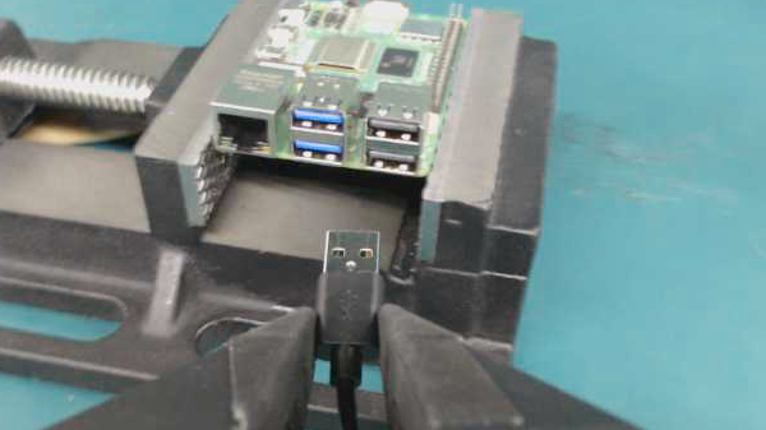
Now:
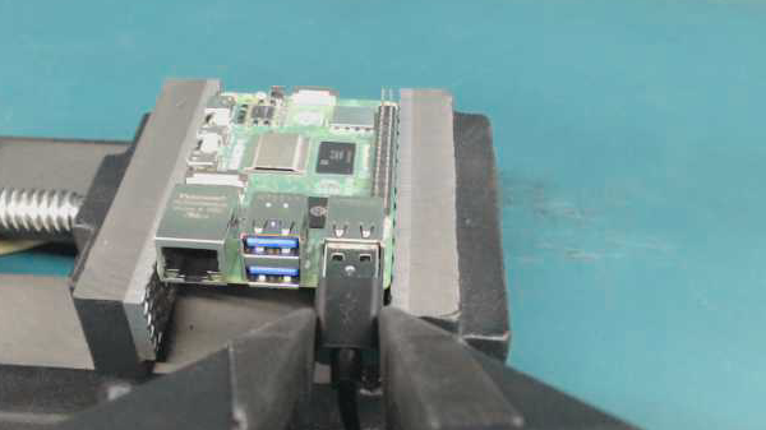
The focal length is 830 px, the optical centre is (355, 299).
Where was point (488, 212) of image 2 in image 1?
[539, 125]
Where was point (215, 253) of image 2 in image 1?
[265, 123]
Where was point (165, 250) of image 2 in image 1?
[221, 118]
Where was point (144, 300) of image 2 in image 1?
[198, 164]
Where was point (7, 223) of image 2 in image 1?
[89, 101]
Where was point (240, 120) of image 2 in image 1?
[313, 24]
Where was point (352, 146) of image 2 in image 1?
[416, 53]
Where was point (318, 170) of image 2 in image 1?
[378, 71]
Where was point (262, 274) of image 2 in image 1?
[308, 150]
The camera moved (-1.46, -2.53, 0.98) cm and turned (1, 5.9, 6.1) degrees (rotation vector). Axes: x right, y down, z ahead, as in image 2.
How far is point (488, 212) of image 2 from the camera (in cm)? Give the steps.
Same point in image 1: (539, 125)
Lens distortion: small
Without the rotation = (539, 125) rotated by (-1, -5.9, -6.1) degrees = (432, 129)
Parallax in y = 129 - 212 = -83 px
Pixels from centre = 129 - 299 = -170 px
Depth = (focal length * move down - pixels from centre * move ahead) / parallax = (830 * (-2.53) - (-170) * 0.98) / (-83) = (-2099.9 - (-166.6)) / (-83) = -1933.3 / (-83) = 23.3 cm
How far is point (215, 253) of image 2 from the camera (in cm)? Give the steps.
Same point in image 1: (265, 123)
Lens distortion: small
Without the rotation = (265, 123) rotated by (-1, -5.9, -6.1) degrees = (160, 150)
Parallax in y = 150 - 253 = -103 px
Pixels from centre = 150 - 299 = -149 px
Depth = (focal length * move down - pixels from centre * move ahead) / parallax = (830 * (-2.53) - (-149) * 0.98) / (-103) = (-2099.9 - (-146.02)) / (-103) = -1953.88 / (-103) = 19.0 cm
